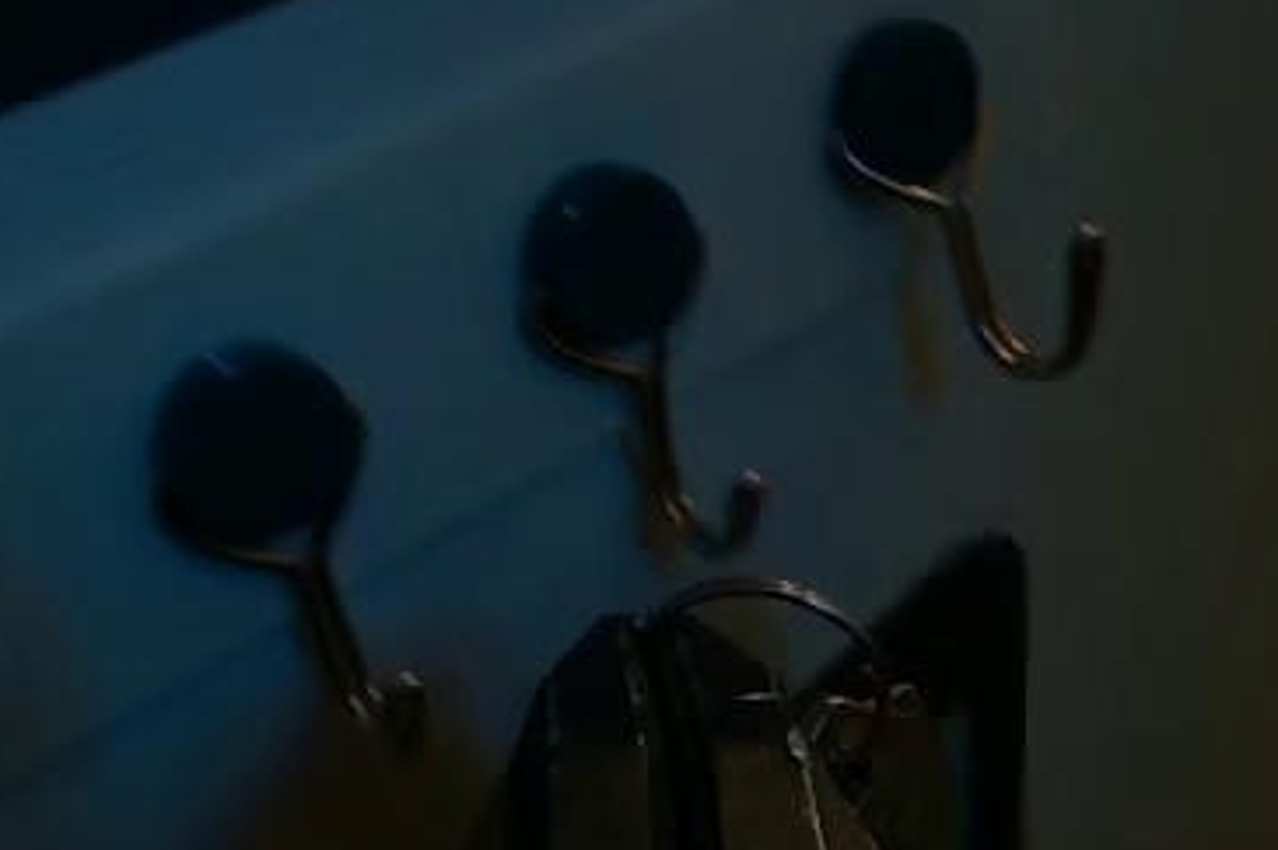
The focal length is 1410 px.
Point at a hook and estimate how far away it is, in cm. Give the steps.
Position in the image: (617, 250)
Edges: (585, 166), (681, 539)
Apparent size = √((681 - 585)² + (539 - 166)²) = 385 px
Real size ≈ 4.1 cm
Distance from the camera = focal length · real size / apparent size = 1410 · 4.1 / 385 = 15.0 cm
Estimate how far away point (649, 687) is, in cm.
9.9
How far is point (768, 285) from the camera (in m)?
0.153
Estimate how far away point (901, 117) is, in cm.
15.7
